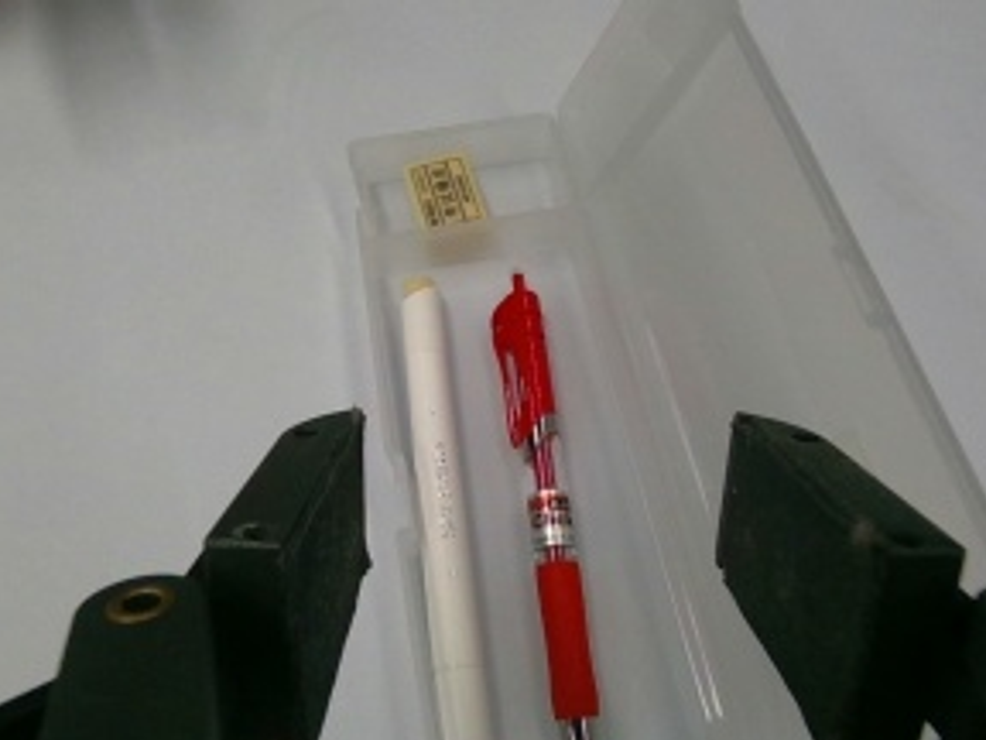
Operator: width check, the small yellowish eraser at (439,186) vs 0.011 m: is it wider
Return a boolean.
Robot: True
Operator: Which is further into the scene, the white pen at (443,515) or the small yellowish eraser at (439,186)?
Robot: The small yellowish eraser.
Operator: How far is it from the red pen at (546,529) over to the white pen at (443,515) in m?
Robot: ~0.029 m.
